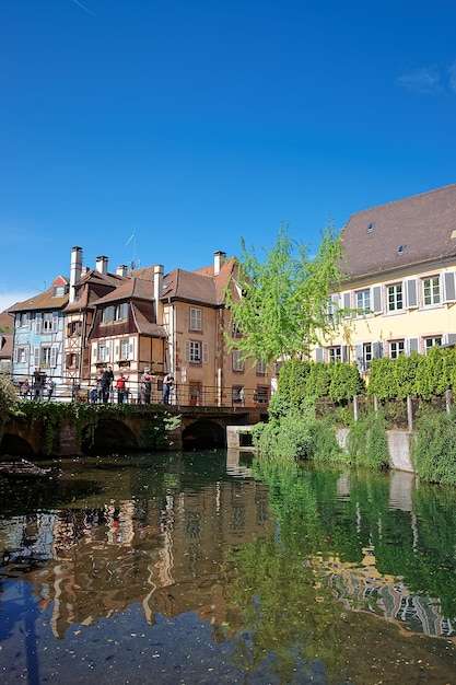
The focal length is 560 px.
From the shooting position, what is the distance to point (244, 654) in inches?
208

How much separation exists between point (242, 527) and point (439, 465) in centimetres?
899

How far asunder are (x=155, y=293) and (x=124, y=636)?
1492 inches

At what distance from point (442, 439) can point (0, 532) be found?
13.0 meters

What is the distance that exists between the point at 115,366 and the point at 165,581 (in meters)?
35.0

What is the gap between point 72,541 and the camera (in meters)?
9.41

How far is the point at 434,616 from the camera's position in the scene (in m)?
6.32

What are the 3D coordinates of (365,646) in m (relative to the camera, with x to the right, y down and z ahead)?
(1.34, 2.95, 5.45)

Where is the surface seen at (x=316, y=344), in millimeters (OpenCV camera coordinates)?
(5044, 93, 31875)

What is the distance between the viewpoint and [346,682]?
4.79 meters

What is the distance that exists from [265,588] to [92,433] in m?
21.5

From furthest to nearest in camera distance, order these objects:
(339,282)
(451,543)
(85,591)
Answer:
1. (339,282)
2. (451,543)
3. (85,591)

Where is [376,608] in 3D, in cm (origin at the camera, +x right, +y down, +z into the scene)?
(171, 306, 643)

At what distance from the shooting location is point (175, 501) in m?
13.8

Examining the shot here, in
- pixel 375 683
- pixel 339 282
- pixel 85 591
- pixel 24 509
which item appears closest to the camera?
pixel 375 683

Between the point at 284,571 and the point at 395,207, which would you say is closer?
the point at 284,571

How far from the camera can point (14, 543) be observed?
9258 mm

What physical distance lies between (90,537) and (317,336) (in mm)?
23736

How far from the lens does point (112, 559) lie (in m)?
8.29

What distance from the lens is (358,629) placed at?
19.1ft

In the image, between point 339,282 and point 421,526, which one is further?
point 339,282

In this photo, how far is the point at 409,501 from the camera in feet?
45.9

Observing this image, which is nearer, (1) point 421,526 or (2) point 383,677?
(2) point 383,677
